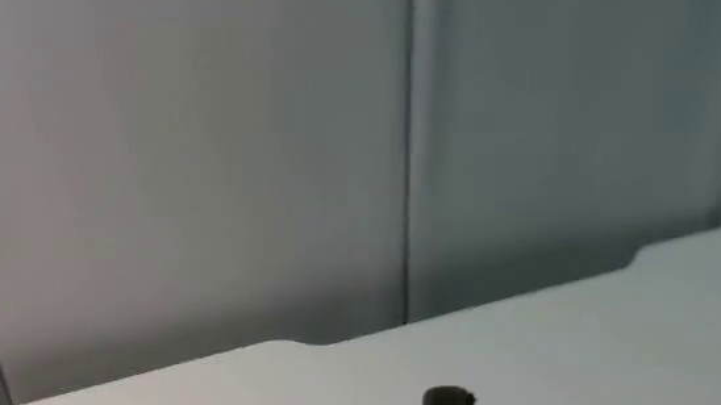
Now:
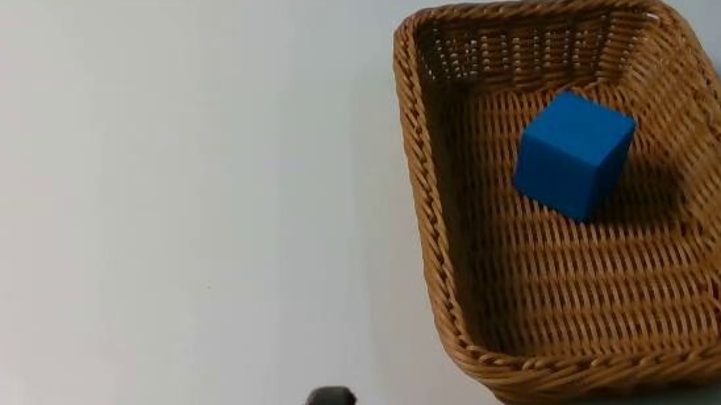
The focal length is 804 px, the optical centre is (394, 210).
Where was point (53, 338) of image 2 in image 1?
out of view
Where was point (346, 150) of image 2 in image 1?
out of view
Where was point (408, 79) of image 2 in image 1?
out of view
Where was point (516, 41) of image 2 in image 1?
out of view
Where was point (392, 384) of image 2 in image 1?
out of view
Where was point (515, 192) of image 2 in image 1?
out of view
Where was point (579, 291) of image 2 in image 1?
out of view
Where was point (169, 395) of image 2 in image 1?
out of view
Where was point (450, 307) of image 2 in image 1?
out of view
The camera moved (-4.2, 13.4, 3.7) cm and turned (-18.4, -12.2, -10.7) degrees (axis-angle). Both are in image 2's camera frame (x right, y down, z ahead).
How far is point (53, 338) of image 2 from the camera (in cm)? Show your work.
Match in image 1: out of view, so can't triangulate
Depth ≈ 46.3 cm
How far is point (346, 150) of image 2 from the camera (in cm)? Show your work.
Match in image 1: out of view, so can't triangulate
Depth ≈ 56.0 cm
